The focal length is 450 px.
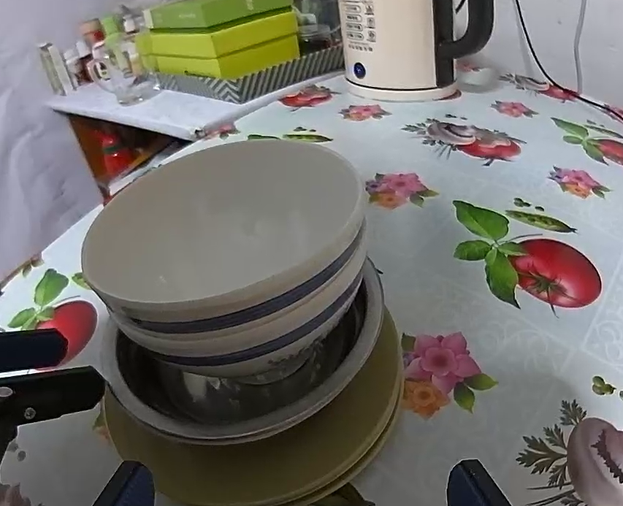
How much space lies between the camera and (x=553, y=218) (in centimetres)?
31.4

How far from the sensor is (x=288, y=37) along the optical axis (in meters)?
0.63

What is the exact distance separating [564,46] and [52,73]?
1082 millimetres

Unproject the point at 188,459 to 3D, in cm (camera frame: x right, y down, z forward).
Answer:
(-5.2, 8.5, 16.9)

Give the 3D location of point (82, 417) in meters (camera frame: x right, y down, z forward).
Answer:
(-0.136, 0.092, 0.228)

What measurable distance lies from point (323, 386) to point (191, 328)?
5.5 centimetres

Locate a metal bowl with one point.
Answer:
(241, 401)

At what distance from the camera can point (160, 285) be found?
16.9 centimetres

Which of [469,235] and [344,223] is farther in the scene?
[469,235]

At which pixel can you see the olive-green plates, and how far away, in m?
(292, 470), 0.164 m

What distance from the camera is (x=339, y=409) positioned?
0.18 m

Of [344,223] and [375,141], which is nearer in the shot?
[344,223]

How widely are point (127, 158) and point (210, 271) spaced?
0.98 metres

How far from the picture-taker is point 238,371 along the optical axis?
15.0 cm

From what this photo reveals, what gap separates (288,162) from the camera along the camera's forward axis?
7.61 inches

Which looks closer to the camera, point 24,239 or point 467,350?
point 467,350

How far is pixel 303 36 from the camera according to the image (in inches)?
25.76

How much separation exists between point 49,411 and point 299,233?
119 millimetres

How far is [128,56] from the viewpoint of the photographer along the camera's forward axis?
0.71m
